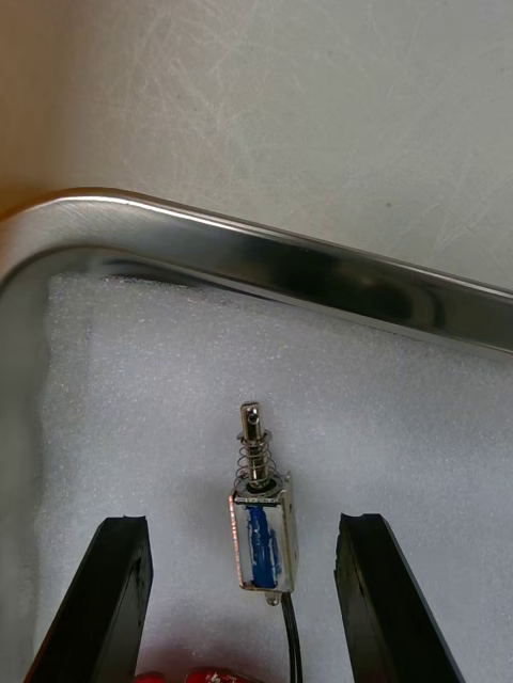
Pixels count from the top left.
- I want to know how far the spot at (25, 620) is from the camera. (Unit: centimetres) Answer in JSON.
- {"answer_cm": 14.5}
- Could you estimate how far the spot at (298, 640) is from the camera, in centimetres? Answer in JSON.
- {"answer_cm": 14.0}
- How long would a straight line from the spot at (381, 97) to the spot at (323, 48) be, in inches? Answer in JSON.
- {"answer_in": 0.7}
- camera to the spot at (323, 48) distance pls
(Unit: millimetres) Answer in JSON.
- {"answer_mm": 98}
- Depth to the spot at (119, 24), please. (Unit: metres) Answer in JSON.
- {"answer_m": 0.100}
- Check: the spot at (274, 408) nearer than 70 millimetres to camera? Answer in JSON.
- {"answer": false}
